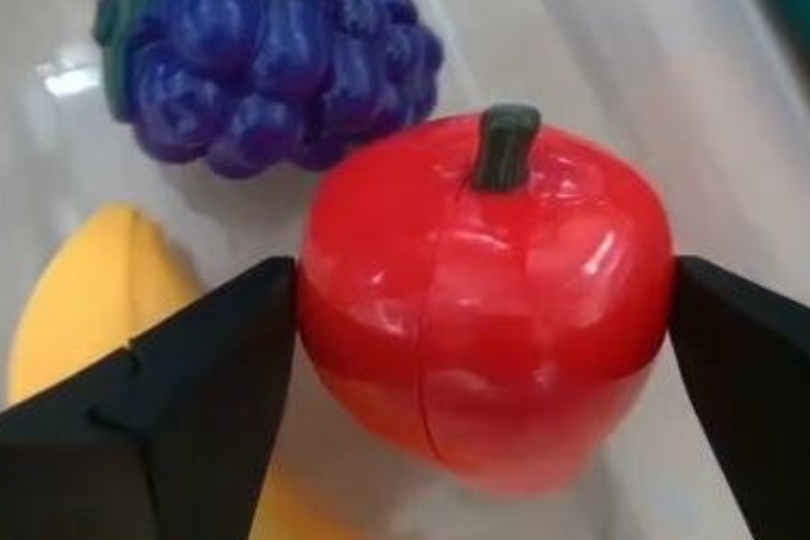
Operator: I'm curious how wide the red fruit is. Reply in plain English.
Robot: A grasp on the red fruit requires a jaw opening of about 2.1 in.
